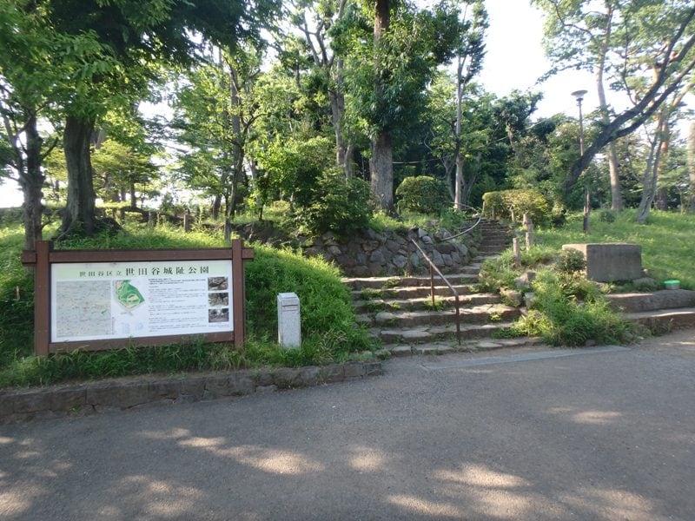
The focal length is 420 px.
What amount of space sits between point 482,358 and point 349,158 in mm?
12547

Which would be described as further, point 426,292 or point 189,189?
point 189,189

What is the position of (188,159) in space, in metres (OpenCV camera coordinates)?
(-4.73, -3.00, 12.38)

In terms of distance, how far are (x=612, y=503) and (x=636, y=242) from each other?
1232cm

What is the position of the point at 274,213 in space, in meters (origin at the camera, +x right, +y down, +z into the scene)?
(-1.93, -1.24, 10.95)

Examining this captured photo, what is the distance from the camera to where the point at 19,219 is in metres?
14.0

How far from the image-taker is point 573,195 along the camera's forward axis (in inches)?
663

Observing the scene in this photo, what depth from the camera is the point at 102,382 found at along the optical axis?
457cm

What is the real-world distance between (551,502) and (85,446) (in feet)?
12.4

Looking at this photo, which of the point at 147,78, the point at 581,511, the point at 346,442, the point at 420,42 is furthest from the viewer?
the point at 420,42

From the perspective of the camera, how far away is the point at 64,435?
12.8 ft

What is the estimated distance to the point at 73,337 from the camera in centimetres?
486

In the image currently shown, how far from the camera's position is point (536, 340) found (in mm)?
6930

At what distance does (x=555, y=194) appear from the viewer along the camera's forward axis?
16125 millimetres

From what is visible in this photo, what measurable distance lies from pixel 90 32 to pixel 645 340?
30.8 feet

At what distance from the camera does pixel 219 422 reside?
4.12 m

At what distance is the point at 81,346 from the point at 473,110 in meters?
25.6

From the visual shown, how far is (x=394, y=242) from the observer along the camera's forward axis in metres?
10.4

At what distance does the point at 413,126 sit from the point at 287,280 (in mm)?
7660

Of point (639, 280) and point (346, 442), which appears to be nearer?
point (346, 442)

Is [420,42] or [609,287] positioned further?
[420,42]

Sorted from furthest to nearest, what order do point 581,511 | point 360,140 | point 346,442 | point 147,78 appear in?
point 360,140
point 147,78
point 346,442
point 581,511

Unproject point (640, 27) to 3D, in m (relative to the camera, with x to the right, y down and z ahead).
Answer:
(11.31, -8.99, 16.09)
